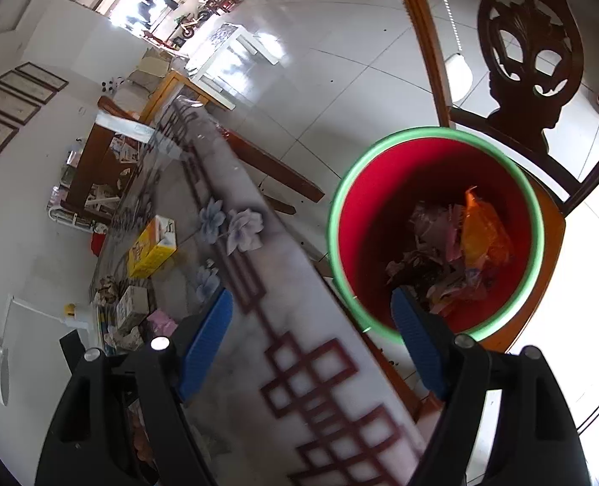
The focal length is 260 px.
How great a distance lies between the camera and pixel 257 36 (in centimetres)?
201.1

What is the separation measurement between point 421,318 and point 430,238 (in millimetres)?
337

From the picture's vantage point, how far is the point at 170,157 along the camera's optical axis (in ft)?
1.569

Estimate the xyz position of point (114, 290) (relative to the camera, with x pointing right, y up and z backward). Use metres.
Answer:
(-0.445, -0.123, -0.506)

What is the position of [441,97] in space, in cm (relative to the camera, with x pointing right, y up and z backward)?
(26.4, 26.9, -37.9)

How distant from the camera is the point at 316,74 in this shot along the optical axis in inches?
53.34

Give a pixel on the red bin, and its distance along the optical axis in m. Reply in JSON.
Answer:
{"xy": [435, 227], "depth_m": 0.367}

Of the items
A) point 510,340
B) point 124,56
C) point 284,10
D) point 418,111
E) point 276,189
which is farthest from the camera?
point 124,56

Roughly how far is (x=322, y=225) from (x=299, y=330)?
2.977 feet

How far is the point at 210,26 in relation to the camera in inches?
130.25

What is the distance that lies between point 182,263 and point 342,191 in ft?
0.805

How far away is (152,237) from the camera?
0.361 meters

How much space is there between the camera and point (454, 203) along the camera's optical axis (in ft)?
1.130

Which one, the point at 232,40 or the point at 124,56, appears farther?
the point at 124,56

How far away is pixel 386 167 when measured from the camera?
0.305 m

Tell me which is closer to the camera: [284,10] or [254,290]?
[254,290]

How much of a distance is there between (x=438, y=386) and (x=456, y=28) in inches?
64.34

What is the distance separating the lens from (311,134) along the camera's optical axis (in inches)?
49.74
